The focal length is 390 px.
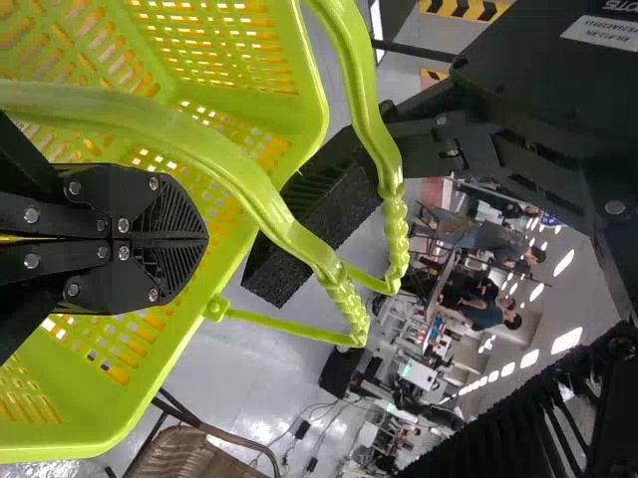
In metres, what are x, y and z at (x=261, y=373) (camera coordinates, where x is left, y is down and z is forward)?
(0.446, 0.995, 2.833)

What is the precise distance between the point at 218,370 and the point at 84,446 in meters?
2.140

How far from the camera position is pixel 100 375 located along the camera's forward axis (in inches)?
12.59

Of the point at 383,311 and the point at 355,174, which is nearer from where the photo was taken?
the point at 355,174

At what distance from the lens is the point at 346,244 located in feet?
11.296

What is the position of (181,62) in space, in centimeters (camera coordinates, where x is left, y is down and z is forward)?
(13.1, -16.3, 36.2)

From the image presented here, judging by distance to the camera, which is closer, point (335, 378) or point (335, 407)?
point (335, 378)

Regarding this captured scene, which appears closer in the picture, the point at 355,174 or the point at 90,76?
the point at 355,174

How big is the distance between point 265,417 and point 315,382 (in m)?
1.008

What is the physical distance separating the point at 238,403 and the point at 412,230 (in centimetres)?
342.5

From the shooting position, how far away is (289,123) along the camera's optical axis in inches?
14.80

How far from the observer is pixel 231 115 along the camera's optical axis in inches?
15.49

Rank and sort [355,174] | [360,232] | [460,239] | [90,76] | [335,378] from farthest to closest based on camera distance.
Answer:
[460,239], [335,378], [360,232], [90,76], [355,174]

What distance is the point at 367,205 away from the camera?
18.9cm

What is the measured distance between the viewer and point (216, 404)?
2412 mm

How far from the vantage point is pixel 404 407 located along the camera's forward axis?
13.096 feet

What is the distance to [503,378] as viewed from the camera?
307.43 inches

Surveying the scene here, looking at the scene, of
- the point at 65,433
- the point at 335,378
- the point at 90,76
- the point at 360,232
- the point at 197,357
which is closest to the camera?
the point at 65,433

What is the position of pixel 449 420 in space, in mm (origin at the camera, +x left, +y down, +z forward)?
(-1240, 1824, 3852)

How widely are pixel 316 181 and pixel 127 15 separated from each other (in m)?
0.273

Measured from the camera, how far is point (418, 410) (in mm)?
3942

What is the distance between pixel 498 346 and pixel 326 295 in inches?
238.12

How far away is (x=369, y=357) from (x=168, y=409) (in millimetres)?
3669
